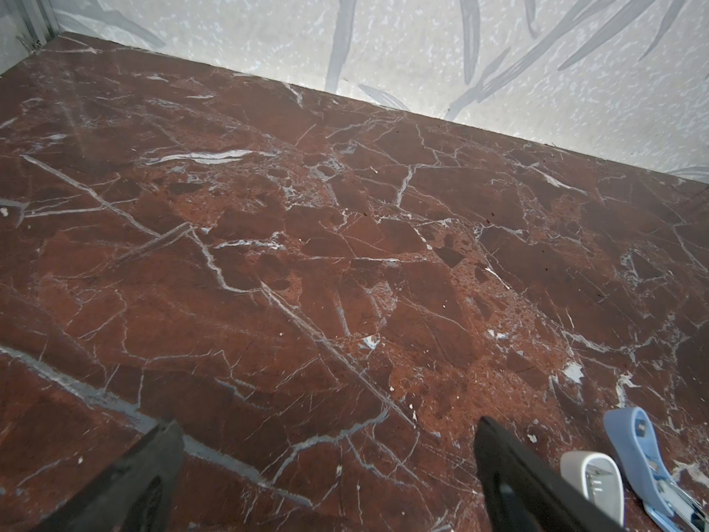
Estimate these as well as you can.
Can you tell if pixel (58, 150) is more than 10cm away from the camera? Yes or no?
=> yes
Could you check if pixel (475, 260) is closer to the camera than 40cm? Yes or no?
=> yes
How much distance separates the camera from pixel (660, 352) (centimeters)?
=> approximately 30.8cm
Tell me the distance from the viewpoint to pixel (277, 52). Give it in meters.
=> approximately 0.424m
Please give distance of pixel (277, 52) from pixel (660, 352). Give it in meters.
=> approximately 0.551m
